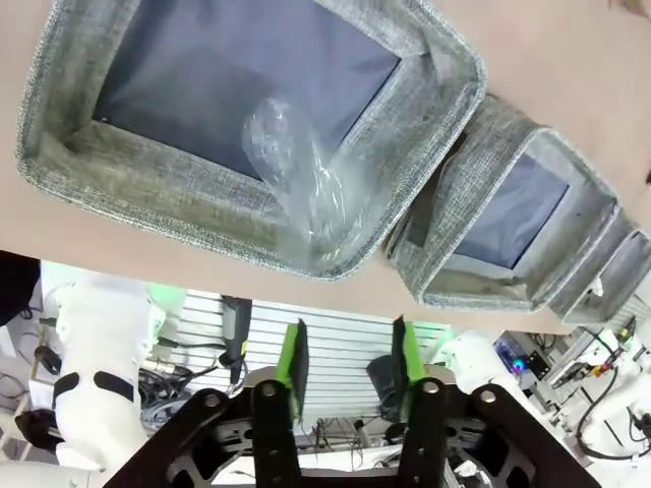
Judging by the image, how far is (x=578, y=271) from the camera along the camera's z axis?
1.725 ft

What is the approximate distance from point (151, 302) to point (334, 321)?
0.345m

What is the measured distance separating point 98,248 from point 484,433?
355 millimetres

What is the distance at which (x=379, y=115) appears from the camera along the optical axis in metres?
0.309

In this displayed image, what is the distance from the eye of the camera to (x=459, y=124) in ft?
0.846

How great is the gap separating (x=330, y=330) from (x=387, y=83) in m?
0.525

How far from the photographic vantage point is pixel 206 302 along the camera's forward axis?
0.580 meters

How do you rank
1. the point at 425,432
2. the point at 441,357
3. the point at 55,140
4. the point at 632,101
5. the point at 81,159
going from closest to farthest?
the point at 425,432, the point at 55,140, the point at 81,159, the point at 632,101, the point at 441,357

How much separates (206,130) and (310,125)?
0.287ft

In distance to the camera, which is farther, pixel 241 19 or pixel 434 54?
pixel 434 54

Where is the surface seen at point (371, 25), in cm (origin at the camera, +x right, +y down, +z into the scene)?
(3.3, -17.9, 25.7)

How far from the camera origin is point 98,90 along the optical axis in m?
0.226

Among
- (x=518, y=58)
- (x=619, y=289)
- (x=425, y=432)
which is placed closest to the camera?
(x=425, y=432)

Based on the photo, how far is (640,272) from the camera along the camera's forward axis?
2.012ft

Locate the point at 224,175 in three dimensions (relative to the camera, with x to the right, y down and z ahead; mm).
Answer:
(-92, -64, 306)

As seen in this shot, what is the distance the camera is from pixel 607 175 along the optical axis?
1.573 ft

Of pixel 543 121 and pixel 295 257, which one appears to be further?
pixel 543 121

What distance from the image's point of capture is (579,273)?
52.3 cm

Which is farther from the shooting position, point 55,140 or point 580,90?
point 580,90

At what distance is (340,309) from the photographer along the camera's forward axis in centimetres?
46.3

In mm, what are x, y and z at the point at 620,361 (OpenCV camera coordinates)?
(1468, 566, 1389)

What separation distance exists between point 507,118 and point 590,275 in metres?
0.379

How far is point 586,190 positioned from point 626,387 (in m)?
1.573
